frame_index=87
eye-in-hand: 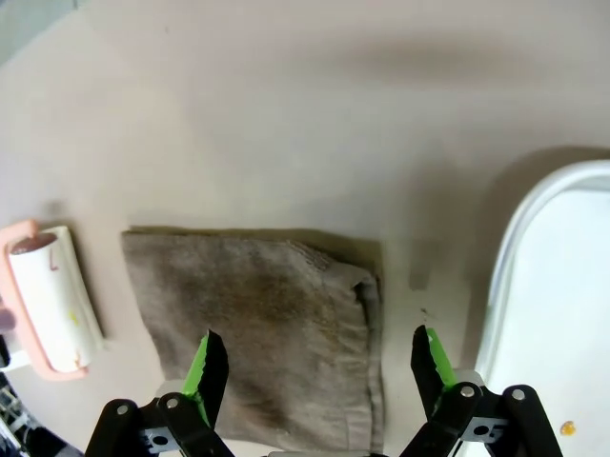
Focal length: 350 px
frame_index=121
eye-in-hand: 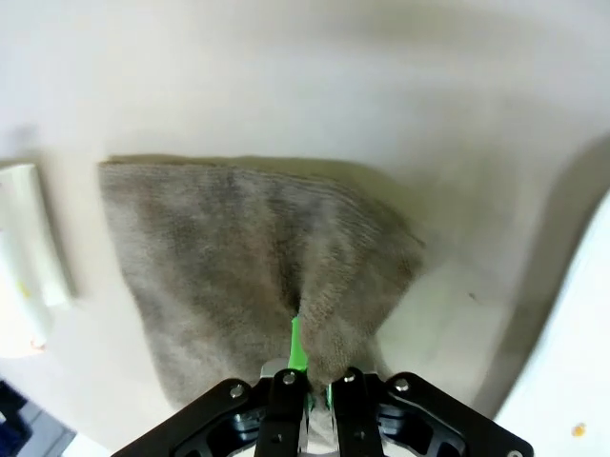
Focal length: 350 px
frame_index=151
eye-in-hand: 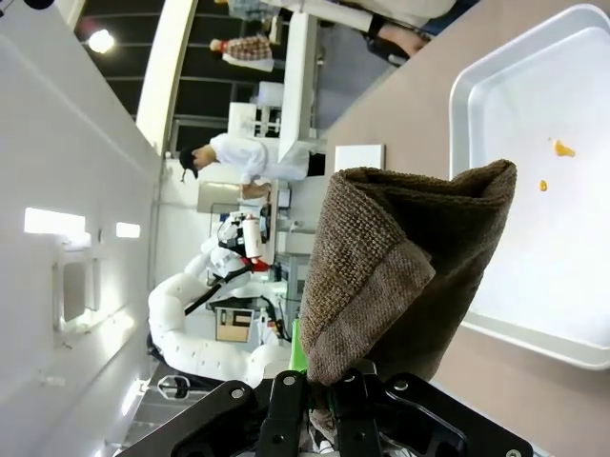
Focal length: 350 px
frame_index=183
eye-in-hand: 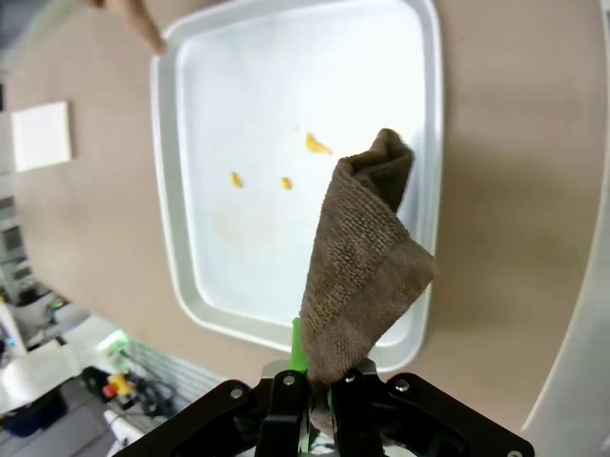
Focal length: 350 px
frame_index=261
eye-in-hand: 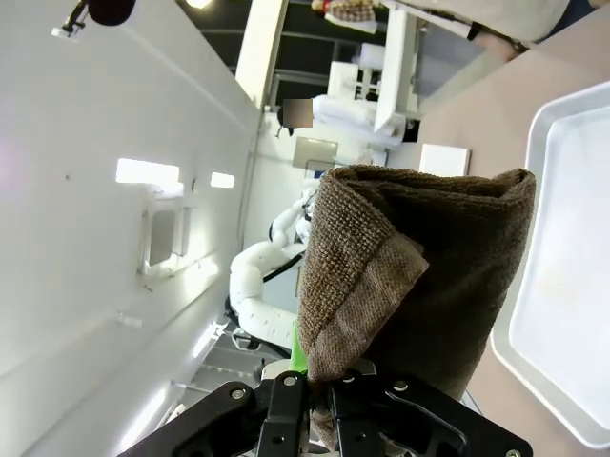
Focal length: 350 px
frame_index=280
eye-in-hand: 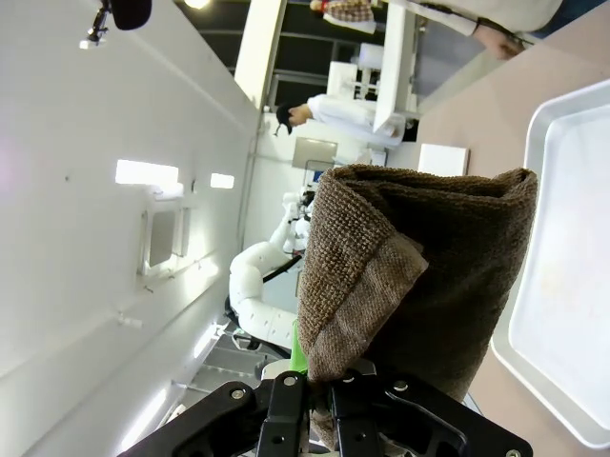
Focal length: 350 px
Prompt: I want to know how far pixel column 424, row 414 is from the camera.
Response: Roughly 83 mm.

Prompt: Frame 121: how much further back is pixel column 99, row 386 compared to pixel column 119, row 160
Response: About 122 mm further away.

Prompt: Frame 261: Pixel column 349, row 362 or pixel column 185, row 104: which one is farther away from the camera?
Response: Pixel column 185, row 104 is farther.

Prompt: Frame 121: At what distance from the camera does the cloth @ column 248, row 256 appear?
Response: Close to 143 mm.

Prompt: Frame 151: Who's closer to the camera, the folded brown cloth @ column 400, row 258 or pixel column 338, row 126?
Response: That's the folded brown cloth @ column 400, row 258.

